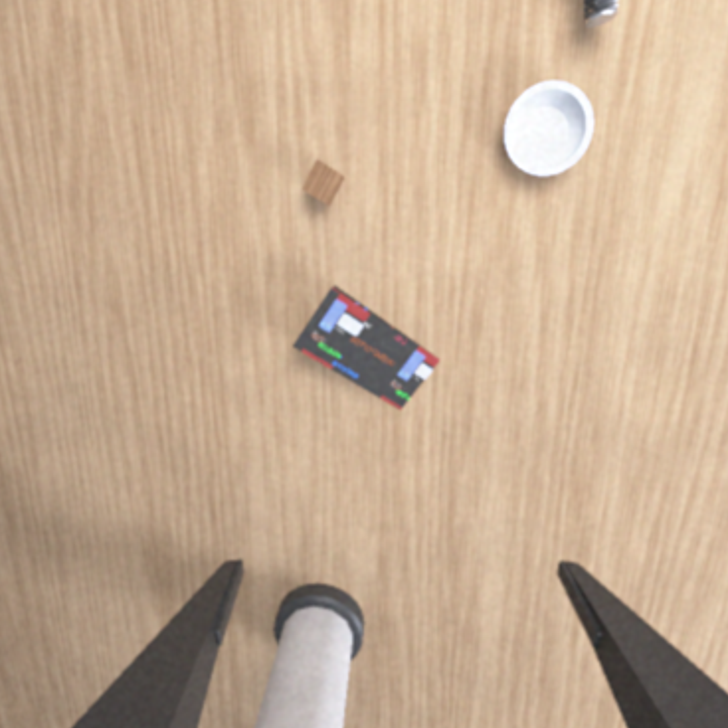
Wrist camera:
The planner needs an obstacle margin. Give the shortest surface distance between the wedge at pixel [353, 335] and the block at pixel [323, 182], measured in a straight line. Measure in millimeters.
61
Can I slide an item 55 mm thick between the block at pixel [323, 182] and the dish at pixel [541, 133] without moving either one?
yes
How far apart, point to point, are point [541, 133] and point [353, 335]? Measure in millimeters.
201
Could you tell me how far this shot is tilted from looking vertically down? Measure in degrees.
15
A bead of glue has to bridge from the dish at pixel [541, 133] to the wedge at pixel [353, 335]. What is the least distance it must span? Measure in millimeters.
148
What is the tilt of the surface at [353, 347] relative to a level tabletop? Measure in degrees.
13
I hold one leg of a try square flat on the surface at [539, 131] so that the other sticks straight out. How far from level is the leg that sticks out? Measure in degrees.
90
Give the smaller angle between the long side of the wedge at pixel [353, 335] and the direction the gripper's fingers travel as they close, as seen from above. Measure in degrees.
35
